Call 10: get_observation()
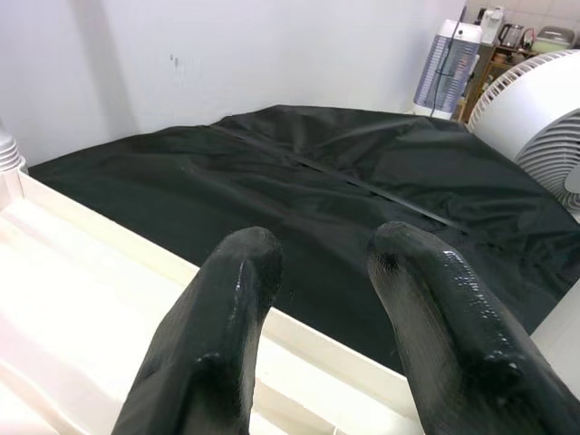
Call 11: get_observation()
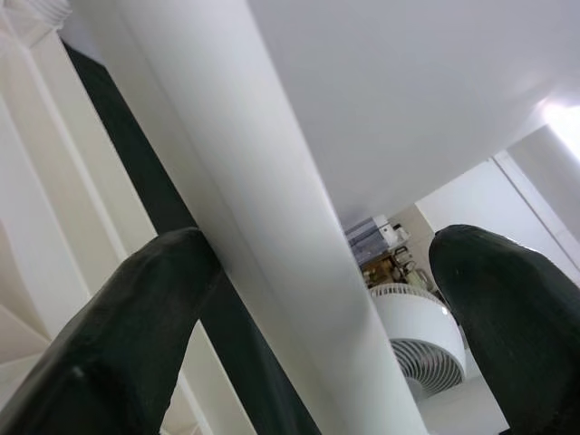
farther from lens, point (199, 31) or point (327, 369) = point (327, 369)
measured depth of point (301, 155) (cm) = 8.2
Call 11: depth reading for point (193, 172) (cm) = 7.9
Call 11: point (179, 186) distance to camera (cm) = 8.7
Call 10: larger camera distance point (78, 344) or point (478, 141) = point (478, 141)
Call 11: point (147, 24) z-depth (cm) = 6.7
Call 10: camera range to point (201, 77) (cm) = 59.9
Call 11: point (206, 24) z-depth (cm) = 6.9
